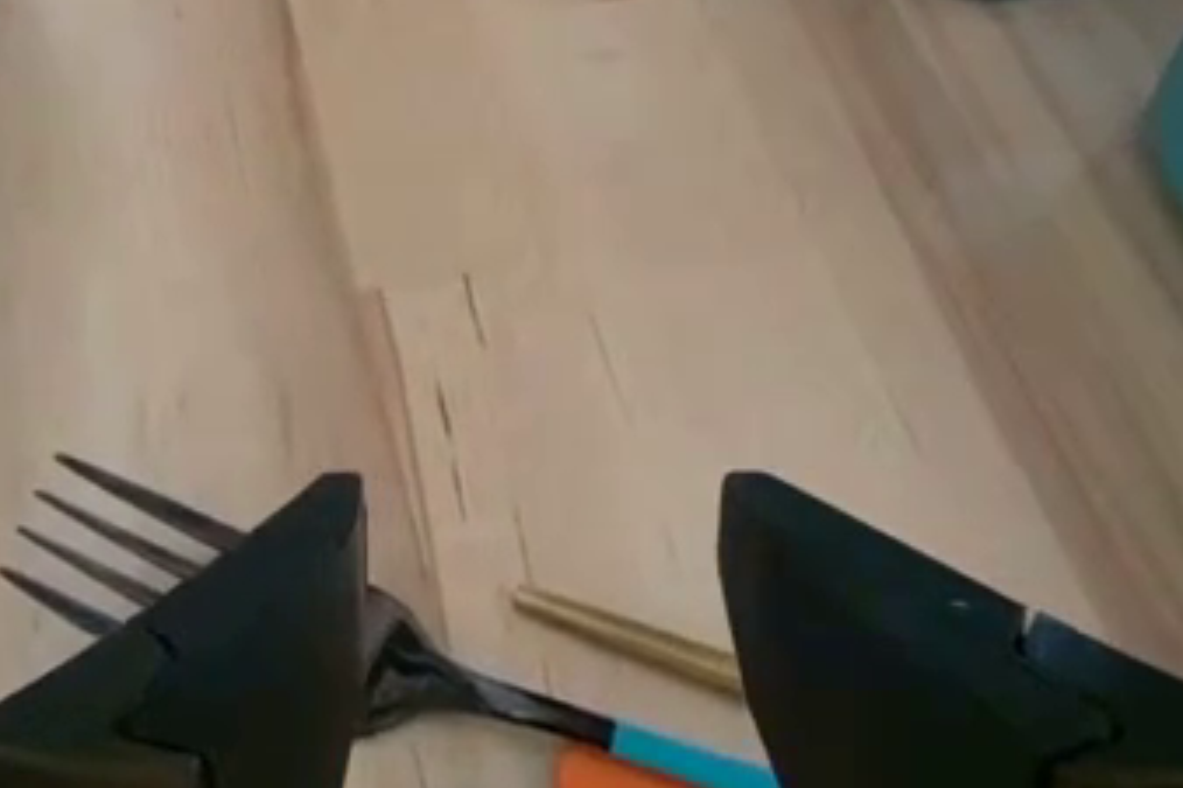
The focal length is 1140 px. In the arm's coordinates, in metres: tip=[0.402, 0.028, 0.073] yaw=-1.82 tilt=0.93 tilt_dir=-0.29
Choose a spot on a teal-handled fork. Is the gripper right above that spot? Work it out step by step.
Teal-handled fork: at (407, 677)
Spot straight below the gripper: (498, 713)
Offset right in the image ~ -0.014 m
Offset up in the image ~ 0.005 m
Image right, in the arm's axes = (cos(yaw), sin(yaw)) = (cos(-1.82), sin(-1.82)) = (-0.247, -0.969)
Image up, in the arm's axes = (-sin(yaw), cos(yaw)) = (0.969, -0.247)
Move = offset right * image right + offset up * image up = -0.014 * (-0.247, -0.969) + 0.005 * (0.969, -0.247) = (0.008, 0.012) m
New position = tip + move = (0.402, 0.028) + (0.008, 0.012) = (0.410, 0.040) m
Length of the move = sqrt(0.008**2 + 0.012**2) = 0.014 m
Lined up (within 0.02 m)? 0.014 < 0.02, so yes
